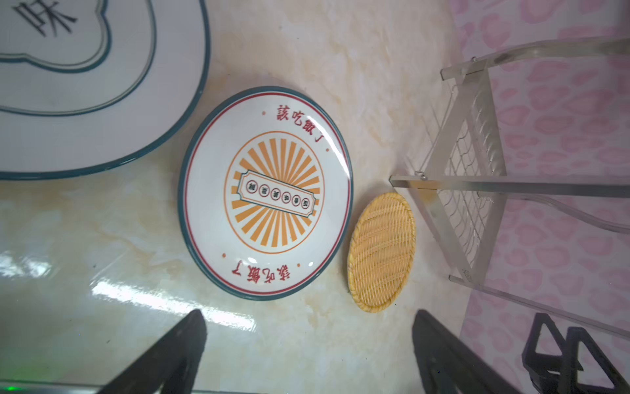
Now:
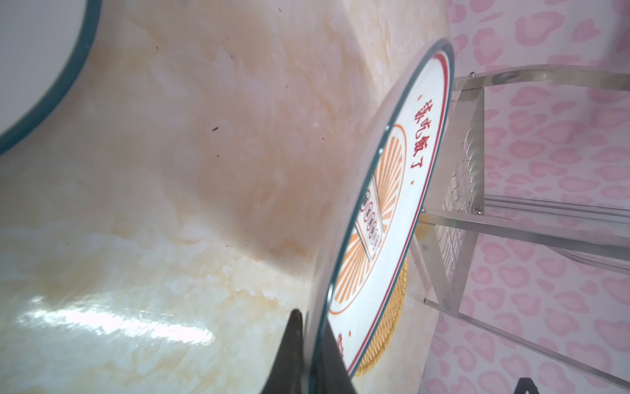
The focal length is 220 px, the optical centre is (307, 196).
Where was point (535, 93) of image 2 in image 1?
[551, 67]
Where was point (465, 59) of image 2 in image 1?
[475, 44]
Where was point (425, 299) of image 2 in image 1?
[450, 276]
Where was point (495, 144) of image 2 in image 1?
[519, 123]
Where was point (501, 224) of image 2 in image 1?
[487, 180]
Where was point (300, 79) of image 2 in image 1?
[314, 82]
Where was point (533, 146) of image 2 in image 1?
[559, 121]
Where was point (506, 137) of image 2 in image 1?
[528, 114]
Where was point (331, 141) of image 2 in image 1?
[341, 125]
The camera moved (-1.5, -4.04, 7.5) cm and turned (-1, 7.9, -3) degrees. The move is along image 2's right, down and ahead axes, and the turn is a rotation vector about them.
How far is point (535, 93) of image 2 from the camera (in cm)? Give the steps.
In image 1: (551, 67)
Lens distortion: small, but non-square pixels can throw off triangulation
Depth ≈ 48.6 cm
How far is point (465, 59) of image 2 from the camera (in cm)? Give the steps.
In image 1: (475, 44)
Lens distortion: small, but non-square pixels can throw off triangulation
Depth ≈ 49.2 cm
